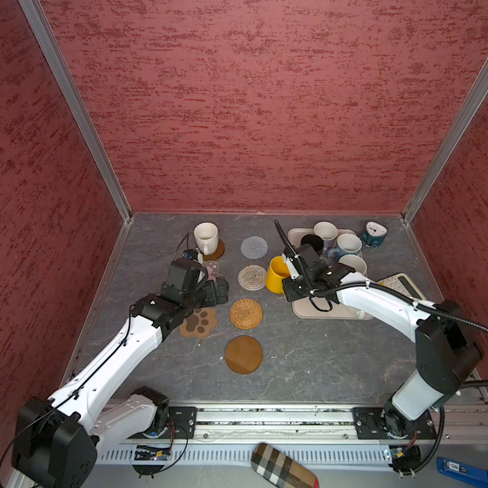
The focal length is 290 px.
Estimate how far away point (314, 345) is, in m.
0.893
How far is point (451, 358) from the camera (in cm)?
45.6
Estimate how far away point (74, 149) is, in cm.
92.4
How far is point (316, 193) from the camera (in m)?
1.184
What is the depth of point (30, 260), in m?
0.742
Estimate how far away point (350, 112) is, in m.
0.919
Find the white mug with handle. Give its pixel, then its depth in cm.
(206, 234), 107.0 cm
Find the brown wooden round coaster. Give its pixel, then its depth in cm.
(244, 354), 87.1 cm
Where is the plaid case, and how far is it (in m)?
(263, 454), 0.690 m
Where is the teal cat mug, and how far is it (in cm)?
(373, 235), 111.3 cm
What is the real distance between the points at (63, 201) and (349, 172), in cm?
95.9
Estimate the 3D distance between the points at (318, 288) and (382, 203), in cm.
75.3
